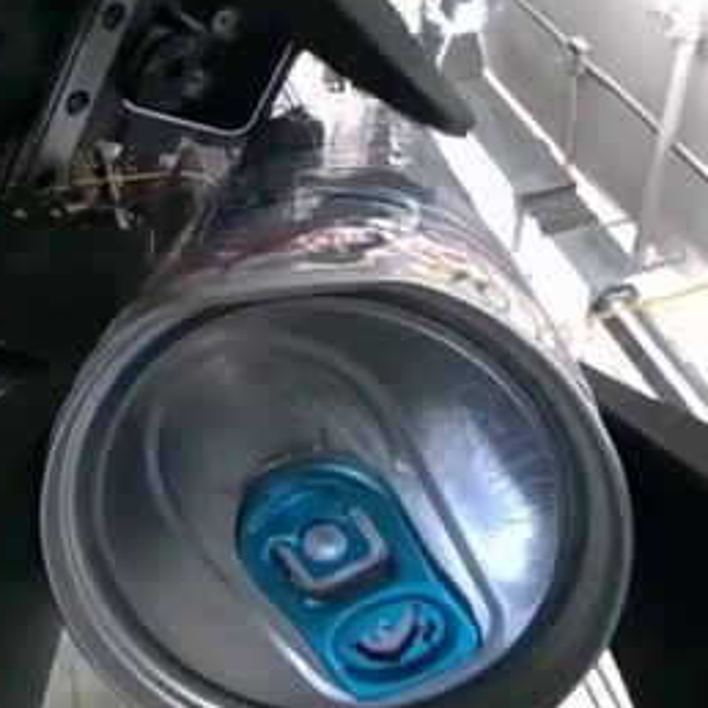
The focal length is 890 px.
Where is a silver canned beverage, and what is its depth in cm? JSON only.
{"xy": [338, 531], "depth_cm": 8.0}
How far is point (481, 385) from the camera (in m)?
0.080
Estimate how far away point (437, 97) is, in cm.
15.3
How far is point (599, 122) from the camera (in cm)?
292.0
